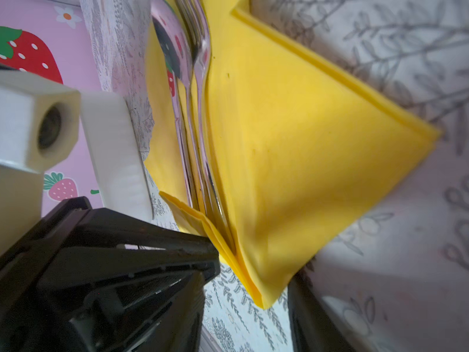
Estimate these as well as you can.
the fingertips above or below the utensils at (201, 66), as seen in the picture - below
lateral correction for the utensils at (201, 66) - left
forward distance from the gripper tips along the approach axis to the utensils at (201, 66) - 64 mm
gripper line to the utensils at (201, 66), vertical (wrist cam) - up by 87 mm
